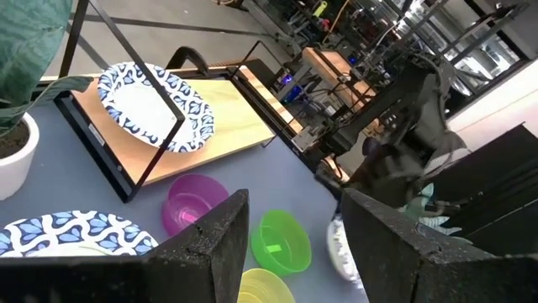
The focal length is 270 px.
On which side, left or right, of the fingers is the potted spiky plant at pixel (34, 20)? Left
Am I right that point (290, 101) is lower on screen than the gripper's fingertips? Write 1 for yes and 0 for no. 0
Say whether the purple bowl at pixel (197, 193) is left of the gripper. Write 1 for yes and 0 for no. 1
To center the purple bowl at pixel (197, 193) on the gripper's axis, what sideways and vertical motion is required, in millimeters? Left 137 millimeters and down 163 millimeters
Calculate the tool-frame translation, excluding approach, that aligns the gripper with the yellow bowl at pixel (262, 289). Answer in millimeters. Left 24 millimeters and down 278 millimeters
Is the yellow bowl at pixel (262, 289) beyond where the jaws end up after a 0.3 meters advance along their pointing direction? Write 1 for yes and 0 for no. 0
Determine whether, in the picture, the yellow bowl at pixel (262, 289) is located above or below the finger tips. Below
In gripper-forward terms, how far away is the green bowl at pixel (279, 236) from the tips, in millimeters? ~348 millimeters
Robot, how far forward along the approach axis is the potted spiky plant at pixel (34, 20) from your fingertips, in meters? ~0.164 meters
